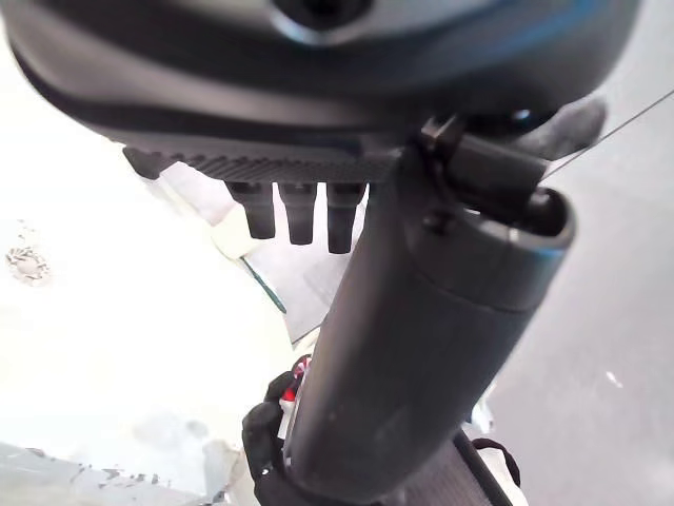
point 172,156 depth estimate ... 60 millimeters.
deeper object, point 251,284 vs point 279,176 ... Point 251,284.
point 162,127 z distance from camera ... 51 millimeters.
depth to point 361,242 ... 74 millimeters.
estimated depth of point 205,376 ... 326 millimeters.
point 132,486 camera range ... 189 millimeters.
